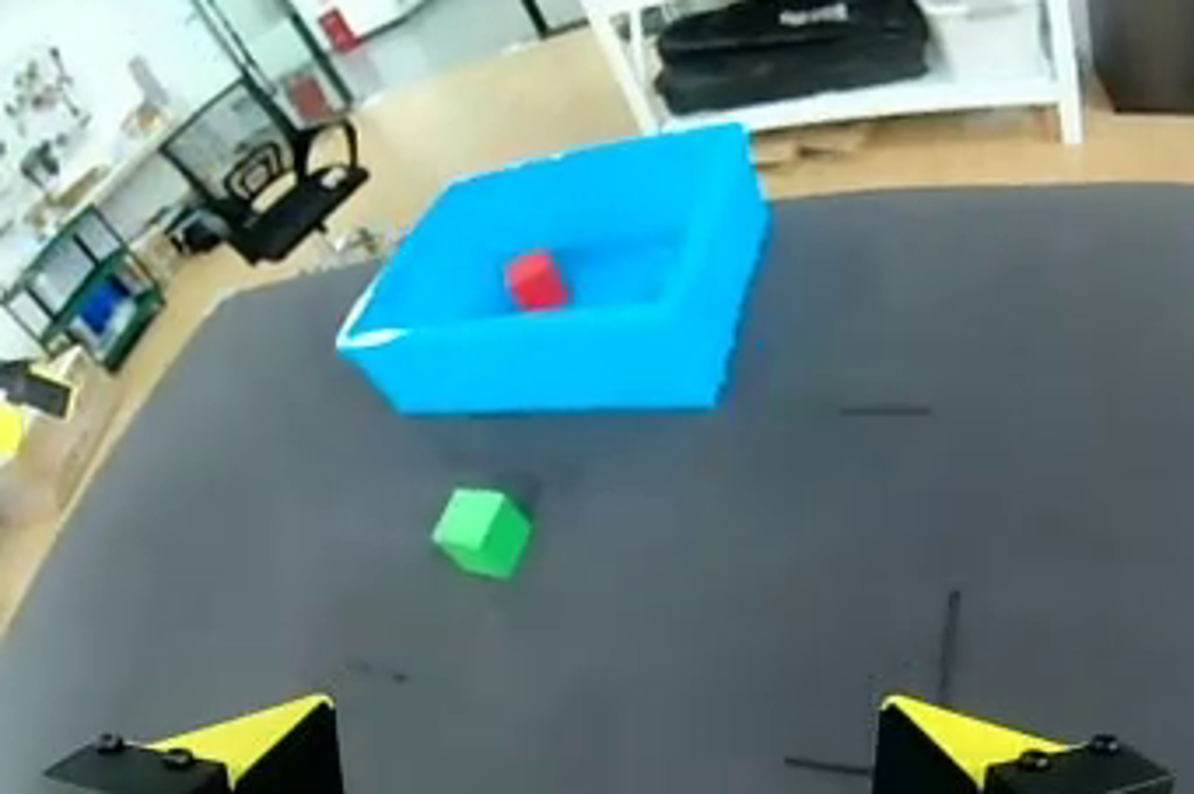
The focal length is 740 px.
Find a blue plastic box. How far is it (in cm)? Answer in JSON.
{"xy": [653, 225], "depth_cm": 46.9}
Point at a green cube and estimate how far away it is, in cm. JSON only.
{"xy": [481, 529], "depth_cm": 34.0}
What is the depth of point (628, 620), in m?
0.31
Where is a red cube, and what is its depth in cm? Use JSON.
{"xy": [537, 285], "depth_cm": 45.2}
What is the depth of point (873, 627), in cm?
26.7
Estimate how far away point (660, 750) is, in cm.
26.9
